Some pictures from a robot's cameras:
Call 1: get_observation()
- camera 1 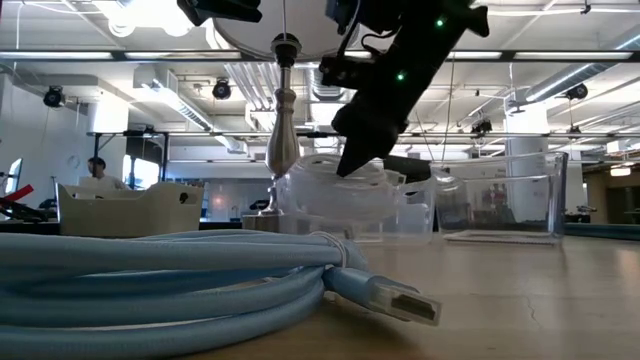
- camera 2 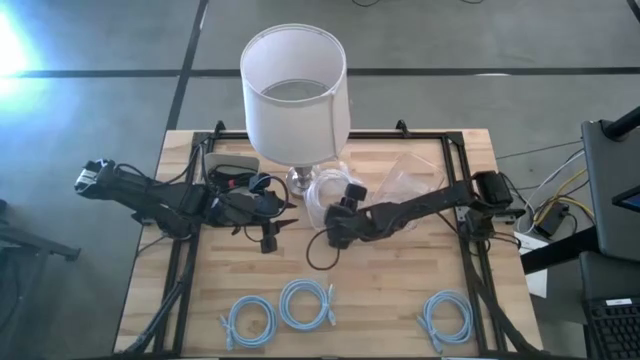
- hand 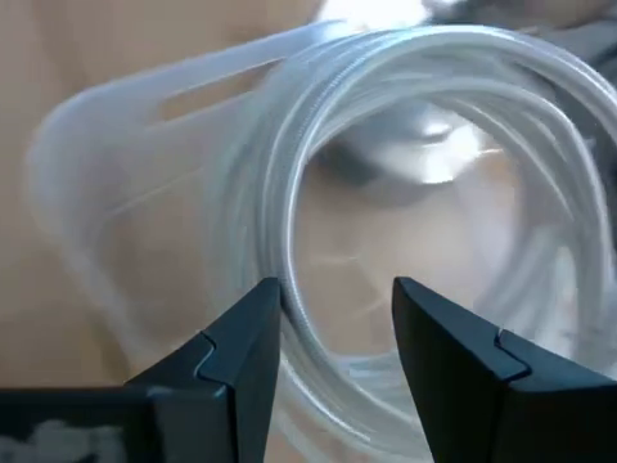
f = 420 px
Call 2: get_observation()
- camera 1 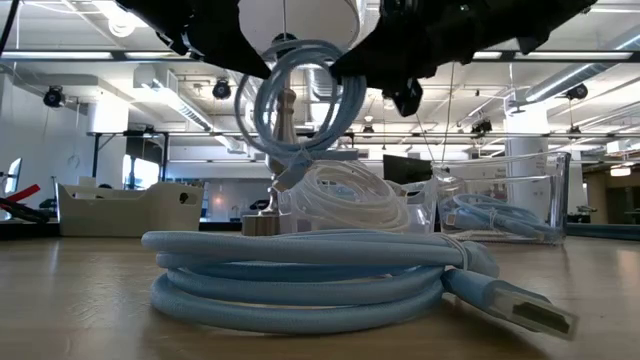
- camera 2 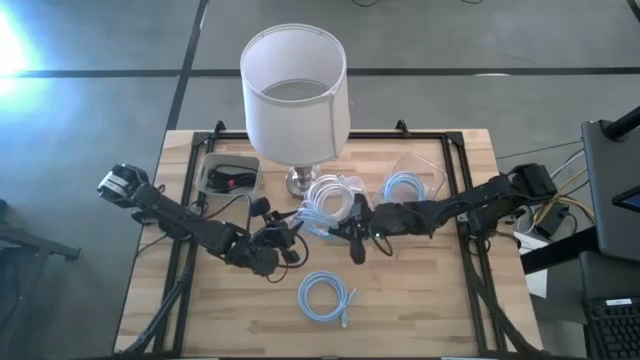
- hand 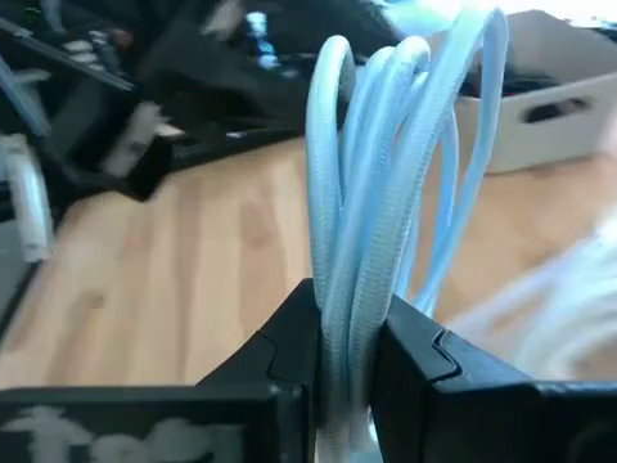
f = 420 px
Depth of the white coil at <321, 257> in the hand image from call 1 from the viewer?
That's 22.1 cm.
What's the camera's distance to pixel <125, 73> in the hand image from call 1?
19.6 cm, roughly.
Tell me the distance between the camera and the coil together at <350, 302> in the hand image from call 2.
8.1 cm from the camera.
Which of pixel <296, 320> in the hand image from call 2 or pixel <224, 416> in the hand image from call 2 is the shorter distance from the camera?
It looks like pixel <224, 416> in the hand image from call 2 is nearer.
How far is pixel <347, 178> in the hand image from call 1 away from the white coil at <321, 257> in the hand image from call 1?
It comes to 5.0 cm.
